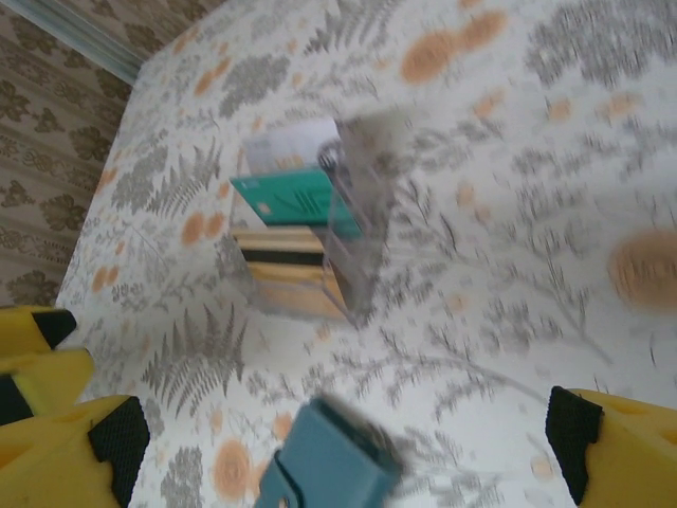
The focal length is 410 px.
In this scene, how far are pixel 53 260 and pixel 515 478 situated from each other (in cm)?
77.6

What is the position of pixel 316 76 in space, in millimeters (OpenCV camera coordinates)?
(-24, -170, 397)

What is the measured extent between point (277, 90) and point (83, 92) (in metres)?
0.539

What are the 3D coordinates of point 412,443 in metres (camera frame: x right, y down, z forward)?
(0.038, 0.103, 0.223)

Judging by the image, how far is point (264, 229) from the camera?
27.9 centimetres

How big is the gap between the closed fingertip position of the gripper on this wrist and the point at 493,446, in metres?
0.139

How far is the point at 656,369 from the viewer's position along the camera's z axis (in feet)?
0.556

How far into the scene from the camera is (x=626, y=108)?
211 millimetres

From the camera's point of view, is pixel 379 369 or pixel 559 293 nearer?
pixel 559 293

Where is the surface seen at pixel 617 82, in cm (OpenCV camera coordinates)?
(14.7, -9.2, 21.8)

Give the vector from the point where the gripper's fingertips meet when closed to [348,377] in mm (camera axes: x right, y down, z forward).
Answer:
(3, 43, 169)

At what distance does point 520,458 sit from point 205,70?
0.587 meters

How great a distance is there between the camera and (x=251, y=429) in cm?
29.9

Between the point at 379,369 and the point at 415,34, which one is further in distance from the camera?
the point at 415,34

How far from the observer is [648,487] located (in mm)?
65

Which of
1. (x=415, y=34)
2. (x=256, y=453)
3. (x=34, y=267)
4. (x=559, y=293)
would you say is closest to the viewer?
(x=559, y=293)

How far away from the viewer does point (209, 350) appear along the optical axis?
0.360m

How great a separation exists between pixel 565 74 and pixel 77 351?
30.8 centimetres

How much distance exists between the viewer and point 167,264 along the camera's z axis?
0.457m

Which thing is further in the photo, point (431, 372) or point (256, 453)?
point (256, 453)

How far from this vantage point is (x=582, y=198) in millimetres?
210

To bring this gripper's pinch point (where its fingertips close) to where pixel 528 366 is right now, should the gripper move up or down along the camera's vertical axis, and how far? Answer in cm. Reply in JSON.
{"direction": "down", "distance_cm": 1.9}

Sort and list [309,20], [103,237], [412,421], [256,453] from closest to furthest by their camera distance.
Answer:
[412,421] → [256,453] → [309,20] → [103,237]

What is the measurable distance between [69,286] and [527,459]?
67.5 cm

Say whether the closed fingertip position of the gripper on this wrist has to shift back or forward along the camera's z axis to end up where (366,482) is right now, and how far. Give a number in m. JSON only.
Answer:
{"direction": "forward", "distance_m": 0.116}

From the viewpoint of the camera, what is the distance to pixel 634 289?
183 millimetres
